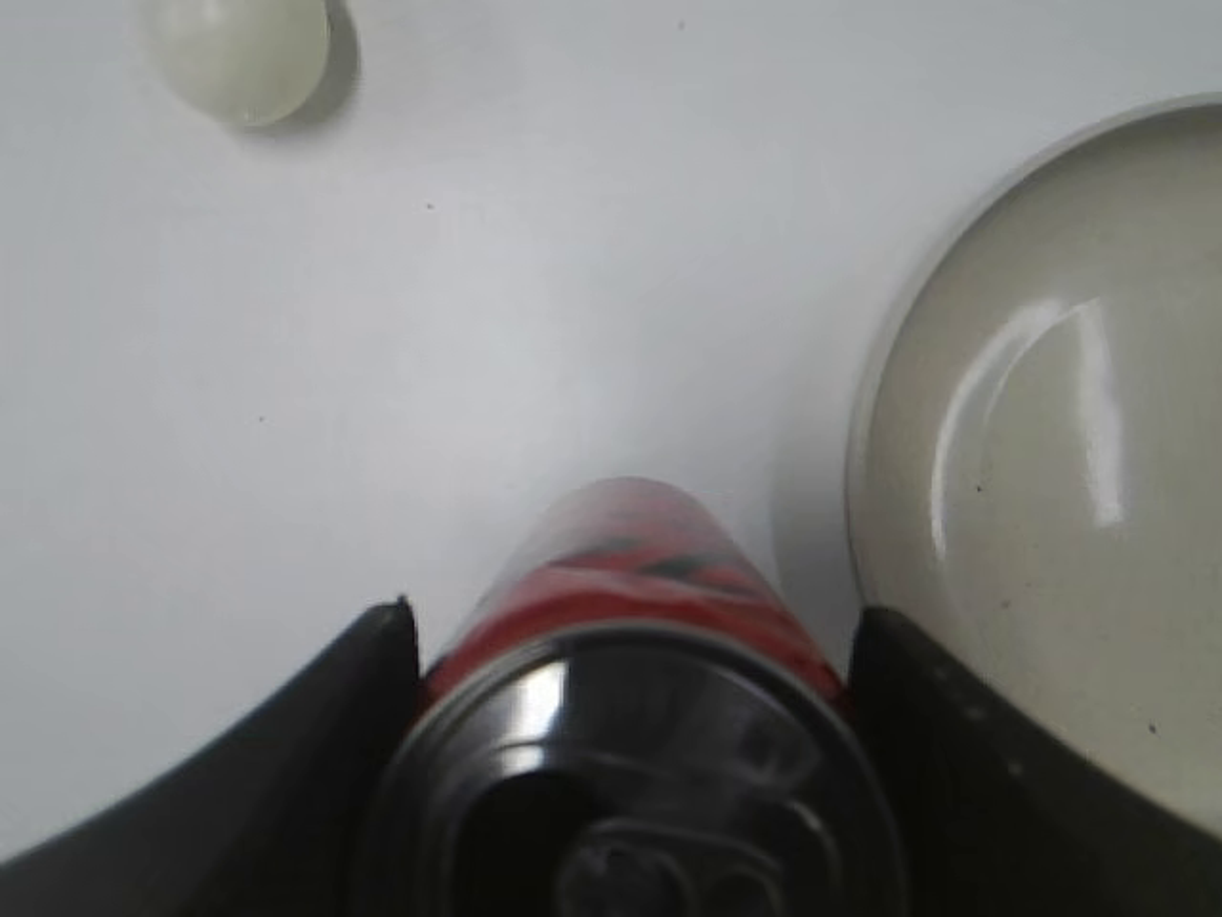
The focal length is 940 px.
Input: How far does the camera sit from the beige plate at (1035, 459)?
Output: roughly 10.5 inches
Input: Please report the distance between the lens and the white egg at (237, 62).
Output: roughly 9.2 inches
